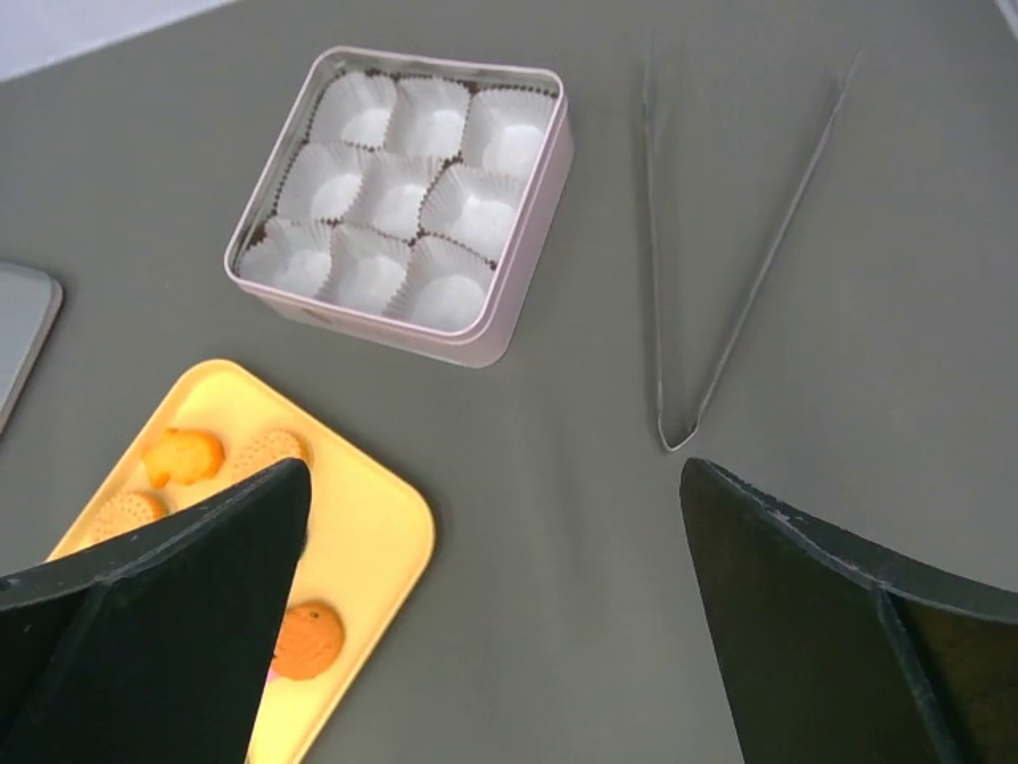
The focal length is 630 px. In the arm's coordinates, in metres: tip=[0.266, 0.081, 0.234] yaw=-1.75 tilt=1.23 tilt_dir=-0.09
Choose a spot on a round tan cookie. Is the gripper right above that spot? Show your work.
Round tan cookie: pixel (271, 446)
Going straight down, the gripper lands at: (587, 554)
Gap right in the picture ≈ -0.205 m
Gap up in the picture ≈ 0.071 m
Picture right, in the arm's axes = (cos(yaw), sin(yaw)) = (cos(-1.75), sin(-1.75)) = (-0.178, -0.984)
Picture up, in the arm's axes = (-sin(yaw), cos(yaw)) = (0.984, -0.178)
Move = gap right · picture right + gap up · picture up = -0.205 · (-0.178, -0.984) + 0.071 · (0.984, -0.178) = (0.106, 0.189) m
New position = tip + move = (0.266, 0.081) + (0.106, 0.189) = (0.372, 0.270) m
Length of the move = √(0.106² + 0.189²) = 0.217 m
Lined up (within 0.02 m)? 0.217 ≥ 0.02, so no
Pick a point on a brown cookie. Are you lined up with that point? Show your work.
Brown cookie: pixel (309, 643)
Going straight down, the gripper lands at: (587, 554)
Gap right in the picture ≈ -0.159 m
Gap up in the picture ≈ -0.049 m
Picture right, in the arm's axes = (cos(yaw), sin(yaw)) = (cos(-1.75), sin(-1.75)) = (-0.178, -0.984)
Picture up, in the arm's axes = (-sin(yaw), cos(yaw)) = (0.984, -0.178)
Move = gap right · picture right + gap up · picture up = -0.159 · (-0.178, -0.984) + (-0.049) · (0.984, -0.178) = (-0.020, 0.165) m
New position = tip + move = (0.266, 0.081) + (-0.020, 0.165) = (0.246, 0.246) m
Length of the move = √((-0.020)² + 0.165²) = 0.166 m
Lined up (within 0.02 m)? 0.166 ≥ 0.02, so no
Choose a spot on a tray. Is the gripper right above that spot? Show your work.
Tray: pixel (393, 226)
Going straight down, the gripper lands at: (587, 554)
Gap right in the picture ≈ -0.117 m
Gap up in the picture ≈ 0.208 m
Picture right, in the arm's axes = (cos(yaw), sin(yaw)) = (cos(-1.75), sin(-1.75)) = (-0.178, -0.984)
Picture up, in the arm's axes = (-sin(yaw), cos(yaw)) = (0.984, -0.178)
Move = gap right · picture right + gap up · picture up = -0.117 · (-0.178, -0.984) + 0.208 · (0.984, -0.178) = (0.225, 0.078) m
New position = tip + move = (0.266, 0.081) + (0.225, 0.078) = (0.491, 0.159) m
Length of the move = √(0.225² + 0.078²) = 0.238 m
Lined up (within 0.02 m)? 0.238 ≥ 0.02, so no
